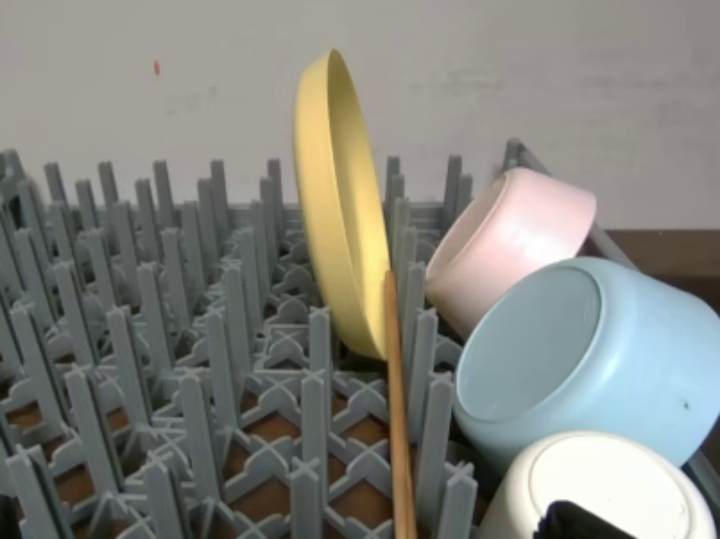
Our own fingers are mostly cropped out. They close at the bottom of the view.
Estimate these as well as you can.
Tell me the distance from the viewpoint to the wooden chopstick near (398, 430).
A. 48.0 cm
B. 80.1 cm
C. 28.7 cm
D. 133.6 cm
C. 28.7 cm
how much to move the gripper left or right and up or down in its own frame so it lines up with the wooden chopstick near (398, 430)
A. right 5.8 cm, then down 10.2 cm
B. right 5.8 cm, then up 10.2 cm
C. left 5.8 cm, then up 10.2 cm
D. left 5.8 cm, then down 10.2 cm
A. right 5.8 cm, then down 10.2 cm
